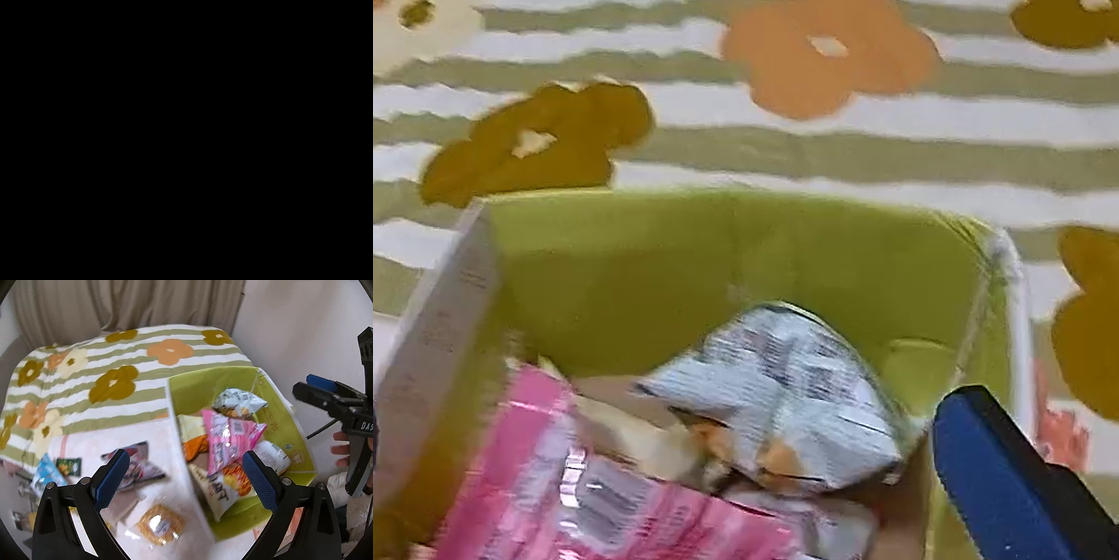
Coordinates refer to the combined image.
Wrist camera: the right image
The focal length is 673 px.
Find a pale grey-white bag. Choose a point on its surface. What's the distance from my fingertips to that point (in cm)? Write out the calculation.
Where the fingertips would meet: at (653, 387), depth ≈ 12.9 cm
Pale grey-white bag: at (791, 387), depth ≈ 25.8 cm
Ahead = object depth - fingertip depth = 25.8 - 12.9 = 12.9 cm
Right of the fingertips ≈ 5.7 cm
Down from the fingertips ≈ 3.8 cm
Total distance = √(ahead² + right² + down²) = √(12.9² + 5.7² + 3.8²) = 14.6 cm
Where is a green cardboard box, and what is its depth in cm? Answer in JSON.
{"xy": [737, 239], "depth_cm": 30.5}
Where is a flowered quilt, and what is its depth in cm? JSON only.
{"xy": [868, 113], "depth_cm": 75.2}
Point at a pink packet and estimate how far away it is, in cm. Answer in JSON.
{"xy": [616, 535], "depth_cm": 21.3}
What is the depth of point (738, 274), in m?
0.317
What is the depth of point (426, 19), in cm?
110.6
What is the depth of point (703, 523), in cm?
21.9
